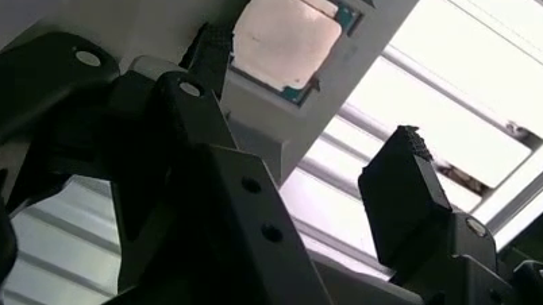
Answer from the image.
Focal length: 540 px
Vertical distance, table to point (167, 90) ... 149mm.
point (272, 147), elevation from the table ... 15mm.
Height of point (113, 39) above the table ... 0mm.
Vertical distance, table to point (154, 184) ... 164mm.
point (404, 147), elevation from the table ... 124mm.
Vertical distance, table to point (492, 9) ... 0mm.
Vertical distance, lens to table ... 246mm.
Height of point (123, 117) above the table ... 156mm.
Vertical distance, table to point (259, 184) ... 175mm.
